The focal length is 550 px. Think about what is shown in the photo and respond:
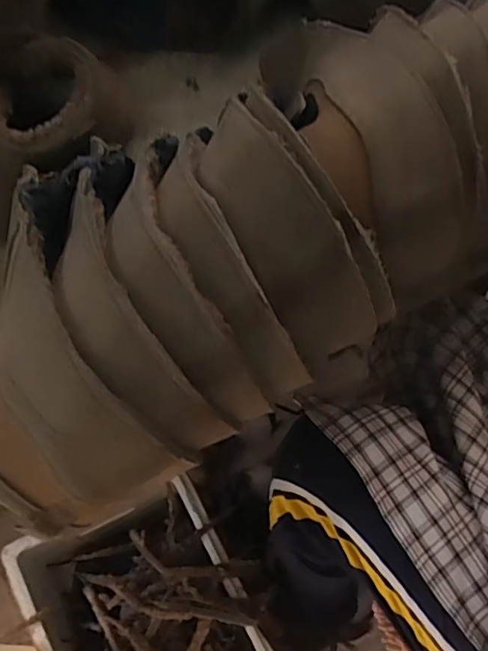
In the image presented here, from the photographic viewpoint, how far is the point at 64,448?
30.7 centimetres

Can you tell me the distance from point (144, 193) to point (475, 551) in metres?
0.334

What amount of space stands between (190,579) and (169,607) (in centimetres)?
4.2

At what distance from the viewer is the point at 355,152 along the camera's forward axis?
1.168 ft

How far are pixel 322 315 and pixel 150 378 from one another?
0.117 m

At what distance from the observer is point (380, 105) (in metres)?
0.354

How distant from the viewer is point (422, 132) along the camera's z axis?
1.168 ft

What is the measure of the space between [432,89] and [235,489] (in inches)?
28.75

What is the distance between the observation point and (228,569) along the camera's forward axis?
0.677m

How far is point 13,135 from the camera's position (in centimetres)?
43.1

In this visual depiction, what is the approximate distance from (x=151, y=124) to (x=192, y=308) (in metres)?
0.315

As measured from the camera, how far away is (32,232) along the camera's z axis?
343mm

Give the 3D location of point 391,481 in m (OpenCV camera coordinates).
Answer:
(0.119, 0.128, 0.411)

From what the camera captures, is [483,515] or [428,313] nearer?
[483,515]

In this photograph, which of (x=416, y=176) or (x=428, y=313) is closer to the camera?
(x=416, y=176)

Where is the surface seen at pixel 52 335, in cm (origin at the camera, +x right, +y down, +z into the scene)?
(-9.7, 1.1, 30.6)

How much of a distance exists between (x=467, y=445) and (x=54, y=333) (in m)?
0.323

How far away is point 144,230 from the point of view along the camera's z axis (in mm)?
315

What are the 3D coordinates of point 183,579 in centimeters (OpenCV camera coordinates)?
(-7.7, 33.4, 67.1)

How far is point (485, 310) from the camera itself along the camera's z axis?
1.759ft
